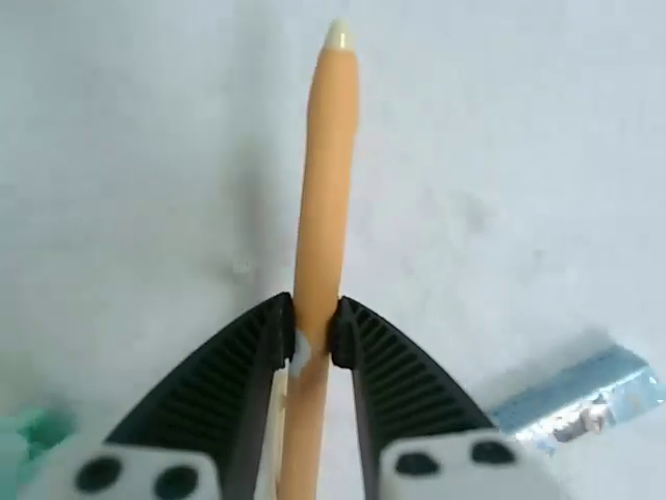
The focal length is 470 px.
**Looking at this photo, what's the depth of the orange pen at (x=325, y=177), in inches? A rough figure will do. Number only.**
5

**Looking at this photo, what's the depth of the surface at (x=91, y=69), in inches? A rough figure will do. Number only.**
6

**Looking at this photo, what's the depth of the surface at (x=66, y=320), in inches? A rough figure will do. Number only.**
6

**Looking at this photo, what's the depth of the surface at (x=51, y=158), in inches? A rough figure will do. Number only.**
6

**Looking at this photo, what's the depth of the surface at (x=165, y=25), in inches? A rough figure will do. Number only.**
5

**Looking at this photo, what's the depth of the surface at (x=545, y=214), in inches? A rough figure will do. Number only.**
6

